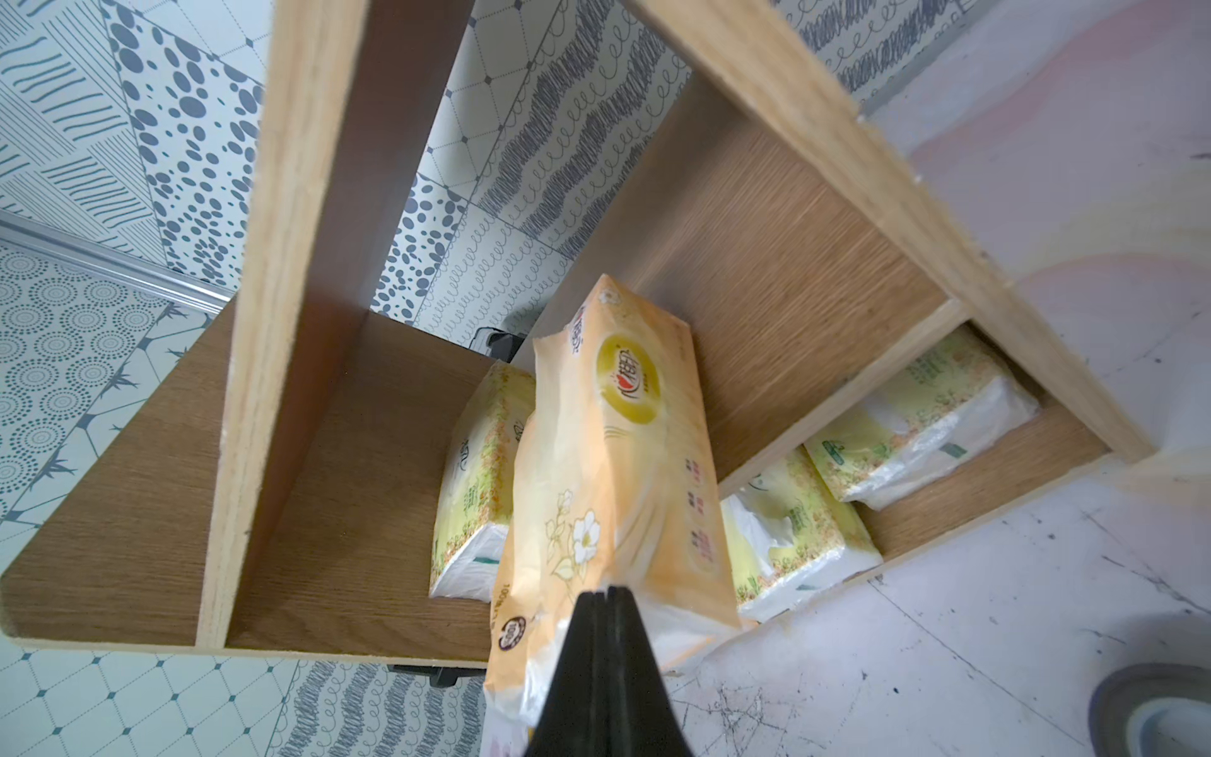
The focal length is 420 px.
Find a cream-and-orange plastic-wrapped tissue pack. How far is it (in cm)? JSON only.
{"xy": [615, 495], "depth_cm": 11.4}
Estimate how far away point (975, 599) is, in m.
0.218
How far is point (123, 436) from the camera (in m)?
0.237
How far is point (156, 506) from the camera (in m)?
0.226
